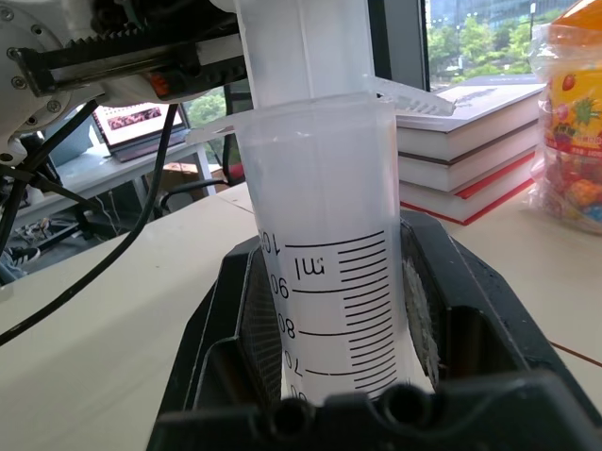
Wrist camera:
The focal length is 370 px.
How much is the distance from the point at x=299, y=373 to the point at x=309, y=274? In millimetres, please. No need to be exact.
It's about 27 millimeters.
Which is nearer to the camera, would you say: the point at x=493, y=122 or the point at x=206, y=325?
Closer: the point at x=206, y=325
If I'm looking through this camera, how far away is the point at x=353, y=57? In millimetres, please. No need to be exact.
I'd estimate 75 millimeters.
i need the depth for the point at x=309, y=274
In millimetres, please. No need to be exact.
I'd say 79 millimeters.
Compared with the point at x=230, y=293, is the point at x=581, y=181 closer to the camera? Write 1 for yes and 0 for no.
0
